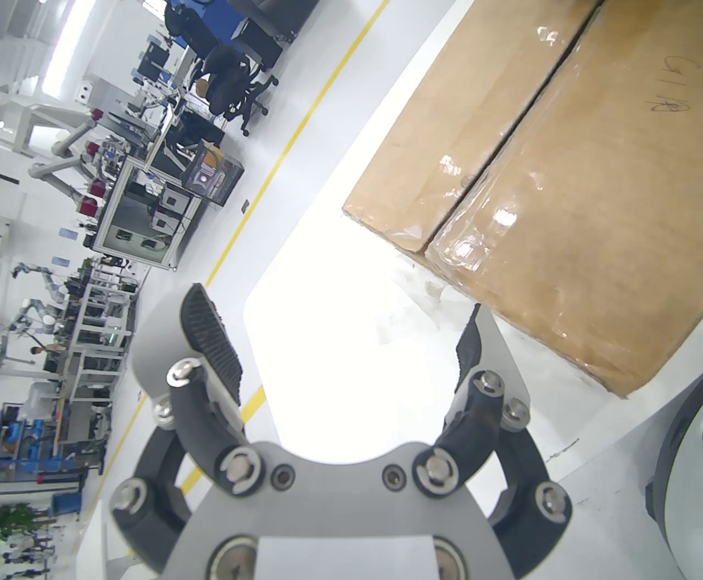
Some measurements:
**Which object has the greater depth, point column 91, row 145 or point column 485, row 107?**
point column 91, row 145

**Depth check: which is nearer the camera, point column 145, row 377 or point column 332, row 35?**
point column 145, row 377

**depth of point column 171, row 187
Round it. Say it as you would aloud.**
two hundred eighty-two centimetres

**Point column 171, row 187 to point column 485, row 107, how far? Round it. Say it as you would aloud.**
three hundred forty-seven centimetres

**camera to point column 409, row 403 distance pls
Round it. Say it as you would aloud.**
thirty-four centimetres

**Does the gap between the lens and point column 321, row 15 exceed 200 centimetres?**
yes

